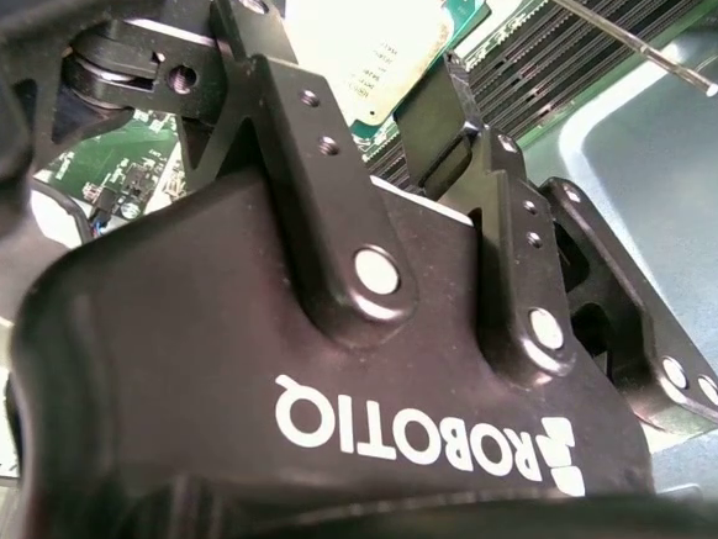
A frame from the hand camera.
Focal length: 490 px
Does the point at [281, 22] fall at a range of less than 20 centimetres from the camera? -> Yes
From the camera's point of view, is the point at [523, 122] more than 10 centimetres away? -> Yes
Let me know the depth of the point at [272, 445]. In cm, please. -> The point at [272, 445] sits about 5.6 centimetres away.
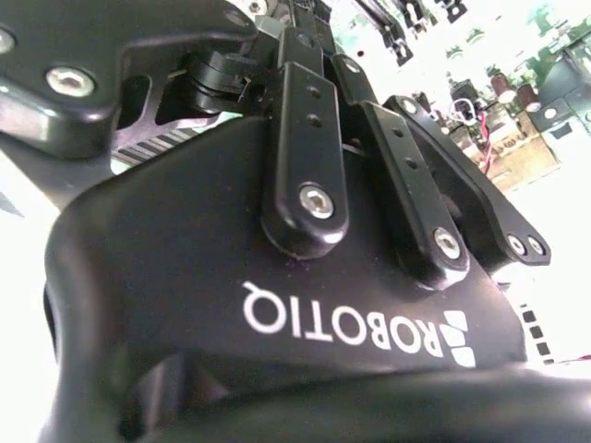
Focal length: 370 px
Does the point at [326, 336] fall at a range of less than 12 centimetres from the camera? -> Yes
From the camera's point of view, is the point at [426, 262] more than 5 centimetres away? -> Yes
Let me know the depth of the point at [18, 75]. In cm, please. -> The point at [18, 75] sits about 6.7 centimetres away.
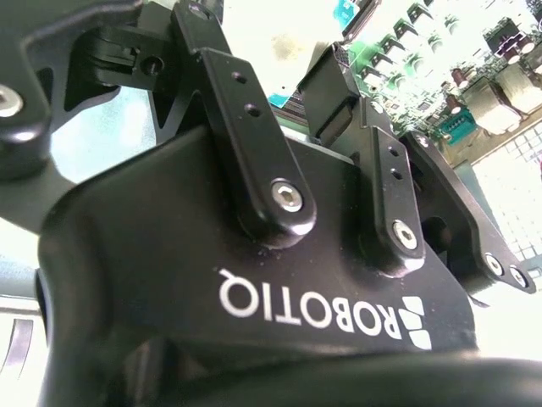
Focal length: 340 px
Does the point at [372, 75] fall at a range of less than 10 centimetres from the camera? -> No
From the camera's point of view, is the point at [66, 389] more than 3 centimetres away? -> Yes
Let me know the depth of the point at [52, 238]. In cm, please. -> The point at [52, 238] sits about 6.0 centimetres away.
